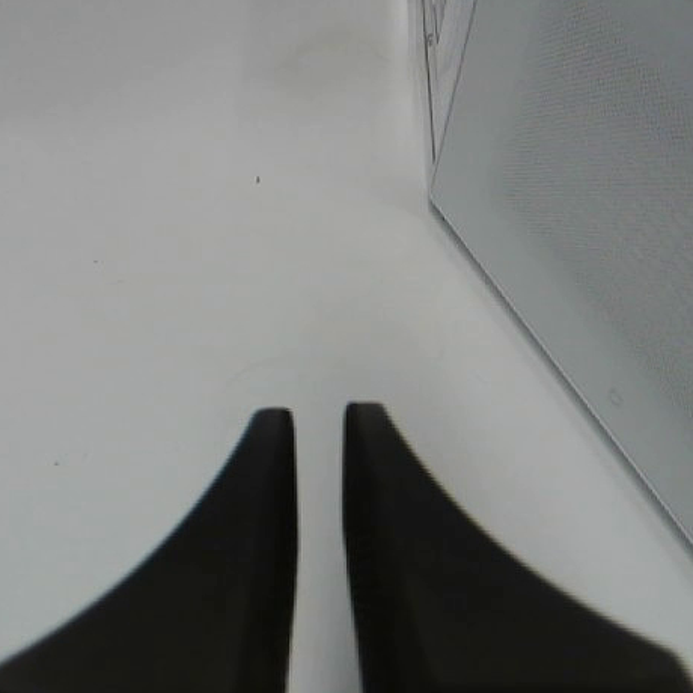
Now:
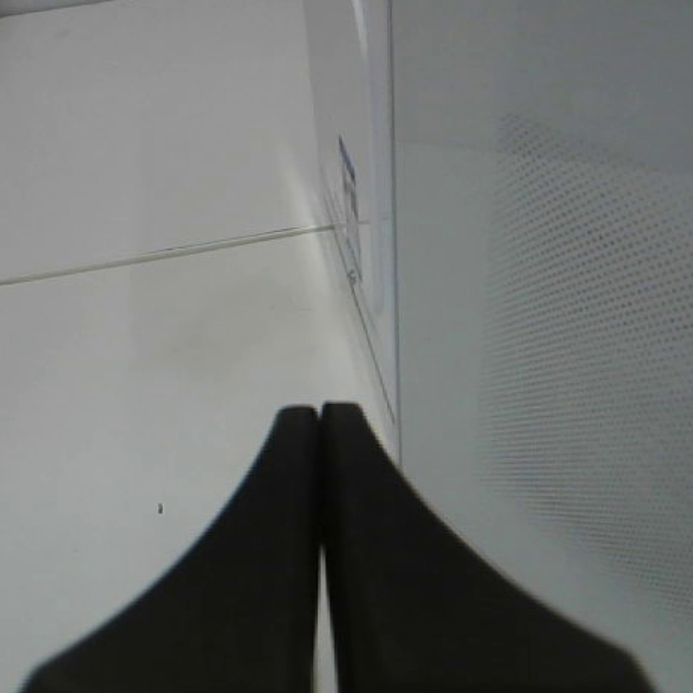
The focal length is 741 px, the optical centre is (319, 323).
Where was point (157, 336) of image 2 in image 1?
[263, 56]
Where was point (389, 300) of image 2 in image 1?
[455, 63]
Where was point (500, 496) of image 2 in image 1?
[492, 217]
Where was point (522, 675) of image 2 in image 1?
on the gripper
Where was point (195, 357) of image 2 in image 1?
[291, 80]
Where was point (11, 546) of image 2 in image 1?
[149, 184]
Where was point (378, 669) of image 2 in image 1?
on the gripper
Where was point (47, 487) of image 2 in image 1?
[174, 151]
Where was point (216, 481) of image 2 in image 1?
[295, 174]
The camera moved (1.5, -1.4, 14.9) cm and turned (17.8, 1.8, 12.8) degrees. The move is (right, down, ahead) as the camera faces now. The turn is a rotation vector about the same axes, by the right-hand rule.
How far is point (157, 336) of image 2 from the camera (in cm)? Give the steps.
Same point in image 1: (263, 56)
Lens distortion: small
Without the rotation = (263, 56) rotated by (-17.8, -1.8, -12.8) degrees = (213, 315)
Parallax in x = 213 - 157 = 56 px
Pixels from centre = 213 - 319 = -106 px
Depth = (focal length * move right - pixels from centre * move ahead) / parallax = (741 * 1.5 - (-106) * 14.9) / 56 = (1111.5 - (-1579.4)) / 56 = 2690.9 / 56 = 48.1 cm
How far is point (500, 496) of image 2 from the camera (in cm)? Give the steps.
Same point in image 1: (492, 217)
Lens distortion: small
Without the rotation = (492, 217) rotated by (-17.8, -1.8, -12.8) degrees = (465, 414)
Parallax in y = 414 - 496 = -82 px
Pixels from centre = 414 - 323 = 91 px
Depth = (focal length * move down - pixels from centre * move ahead) / parallax = (741 * (-1.4) - 91 * 14.9) / (-82) = (-1037.4 - 1355.9) / (-82) = -2393.3 / (-82) = 29.2 cm
